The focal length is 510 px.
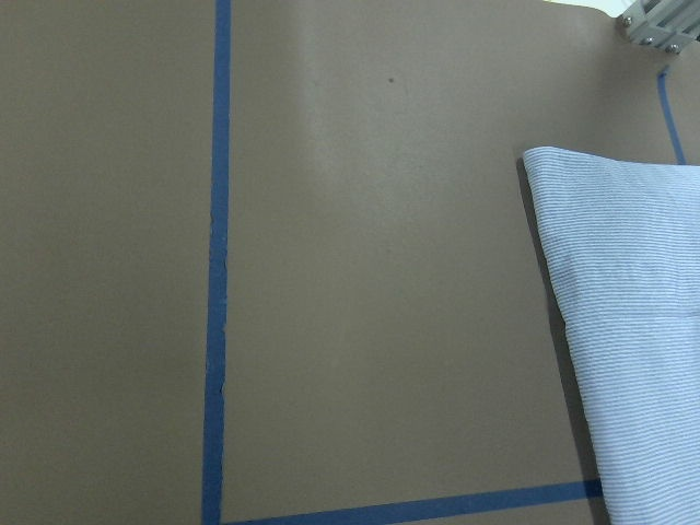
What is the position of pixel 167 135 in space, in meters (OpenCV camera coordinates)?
(-0.108, -0.077, 0.300)

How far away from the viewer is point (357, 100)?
35.3cm

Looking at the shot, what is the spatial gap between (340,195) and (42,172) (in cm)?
16.7

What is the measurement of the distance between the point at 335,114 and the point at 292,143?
0.132ft

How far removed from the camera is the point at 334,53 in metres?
0.360

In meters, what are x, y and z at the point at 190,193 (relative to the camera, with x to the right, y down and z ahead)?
(-0.092, -0.042, 0.292)

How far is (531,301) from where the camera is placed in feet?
1.131

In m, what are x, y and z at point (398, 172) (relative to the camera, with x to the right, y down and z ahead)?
(0.033, -0.063, 0.345)

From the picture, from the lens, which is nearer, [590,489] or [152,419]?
[152,419]

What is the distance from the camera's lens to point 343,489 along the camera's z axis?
0.266 meters

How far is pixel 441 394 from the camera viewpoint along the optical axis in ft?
0.989

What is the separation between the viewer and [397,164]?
1.136ft

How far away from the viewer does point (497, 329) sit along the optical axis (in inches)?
12.93

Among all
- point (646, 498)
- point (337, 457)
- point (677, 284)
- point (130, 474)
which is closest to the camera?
point (130, 474)

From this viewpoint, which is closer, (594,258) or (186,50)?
(186,50)

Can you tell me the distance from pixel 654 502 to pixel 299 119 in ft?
1.074

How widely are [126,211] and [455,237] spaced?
0.668ft

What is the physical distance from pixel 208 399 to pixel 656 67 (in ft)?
1.630

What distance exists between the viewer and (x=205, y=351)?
26.7 centimetres

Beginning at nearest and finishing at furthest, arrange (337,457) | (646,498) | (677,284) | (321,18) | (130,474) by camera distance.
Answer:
(130,474) → (337,457) → (646,498) → (321,18) → (677,284)

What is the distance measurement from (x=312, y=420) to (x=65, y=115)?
0.218 meters

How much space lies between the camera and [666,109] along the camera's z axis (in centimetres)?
46.5

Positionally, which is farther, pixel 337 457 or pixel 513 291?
pixel 513 291
